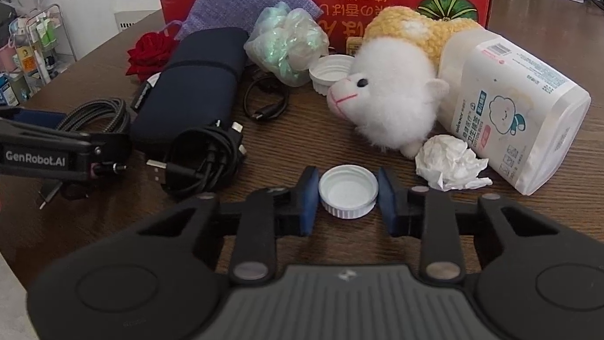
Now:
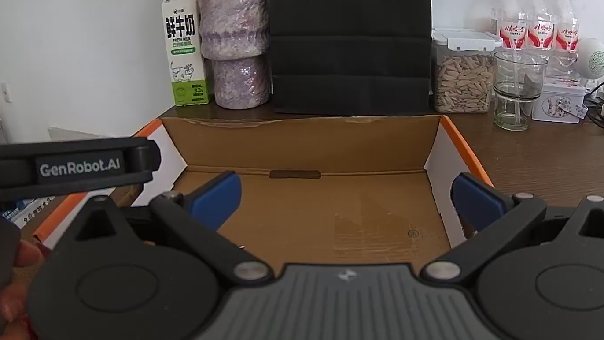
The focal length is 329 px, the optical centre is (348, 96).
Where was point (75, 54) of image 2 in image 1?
out of view
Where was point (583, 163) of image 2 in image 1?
[574, 18]
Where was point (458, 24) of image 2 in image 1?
out of view
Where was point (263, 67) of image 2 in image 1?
out of view
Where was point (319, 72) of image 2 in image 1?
out of view
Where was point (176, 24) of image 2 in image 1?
out of view
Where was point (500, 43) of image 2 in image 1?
out of view
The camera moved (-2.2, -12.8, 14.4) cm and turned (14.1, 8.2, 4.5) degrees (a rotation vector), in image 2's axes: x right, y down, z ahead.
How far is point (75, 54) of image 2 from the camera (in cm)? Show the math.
Same point in image 1: out of view, so can't triangulate
Depth ≈ 70.5 cm
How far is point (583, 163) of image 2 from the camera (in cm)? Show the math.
Same point in image 1: (574, 18)
Lens distortion: too large to triangulate
Depth ≈ 35.0 cm
